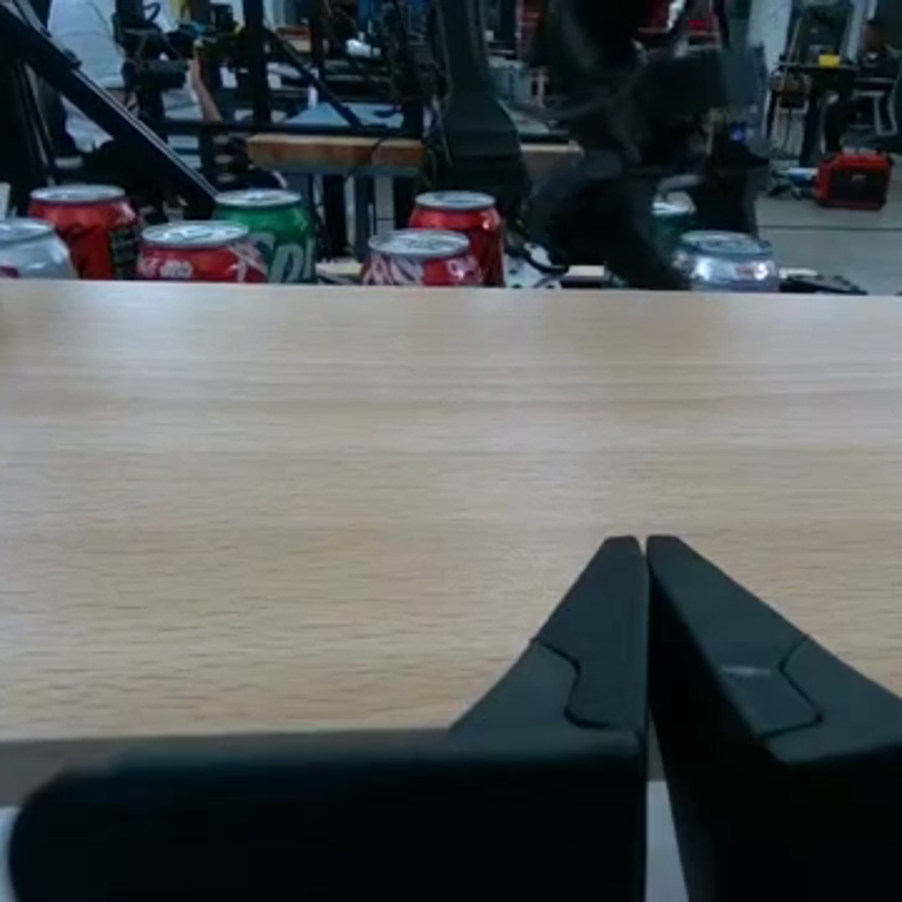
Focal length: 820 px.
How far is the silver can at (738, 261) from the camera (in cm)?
51.7
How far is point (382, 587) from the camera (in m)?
0.122
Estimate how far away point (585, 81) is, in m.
0.500
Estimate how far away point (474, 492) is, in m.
0.150
